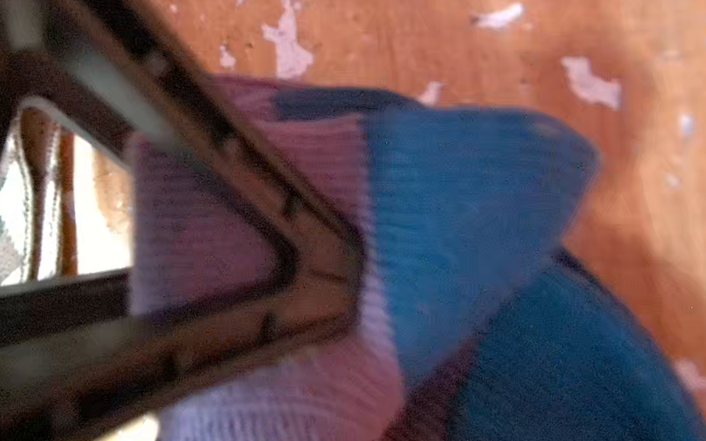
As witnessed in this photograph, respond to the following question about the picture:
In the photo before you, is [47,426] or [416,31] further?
[416,31]

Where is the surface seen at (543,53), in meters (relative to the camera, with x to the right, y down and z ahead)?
(0.037, -0.032, 0.095)

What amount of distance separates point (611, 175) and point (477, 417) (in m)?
0.050

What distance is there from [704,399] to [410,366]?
0.184 feet

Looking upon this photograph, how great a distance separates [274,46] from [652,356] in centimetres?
9.3

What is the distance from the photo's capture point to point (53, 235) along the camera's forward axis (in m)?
0.115

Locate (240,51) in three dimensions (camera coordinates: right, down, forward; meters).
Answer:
(-0.029, -0.041, 0.105)

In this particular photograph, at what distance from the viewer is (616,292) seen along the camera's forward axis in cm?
9.9

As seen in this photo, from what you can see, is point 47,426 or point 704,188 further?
point 704,188

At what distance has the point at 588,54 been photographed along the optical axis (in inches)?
3.70

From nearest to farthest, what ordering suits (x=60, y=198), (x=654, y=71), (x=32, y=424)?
1. (x=32, y=424)
2. (x=654, y=71)
3. (x=60, y=198)

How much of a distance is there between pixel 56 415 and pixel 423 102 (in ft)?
0.280

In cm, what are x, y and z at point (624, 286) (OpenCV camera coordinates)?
(4.8, 1.0, 9.9)

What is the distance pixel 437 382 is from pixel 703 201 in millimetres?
56

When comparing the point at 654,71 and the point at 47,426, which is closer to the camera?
the point at 47,426

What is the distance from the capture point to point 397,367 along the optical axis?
0.075 m

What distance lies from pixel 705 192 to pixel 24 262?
162 millimetres

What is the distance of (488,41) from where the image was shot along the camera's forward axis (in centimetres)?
9.6

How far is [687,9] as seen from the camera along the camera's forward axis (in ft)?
0.298

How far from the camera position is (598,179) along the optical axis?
0.097m

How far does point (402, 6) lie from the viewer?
0.321ft

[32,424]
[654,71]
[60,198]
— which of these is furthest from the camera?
[60,198]

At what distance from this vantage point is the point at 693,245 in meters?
0.096
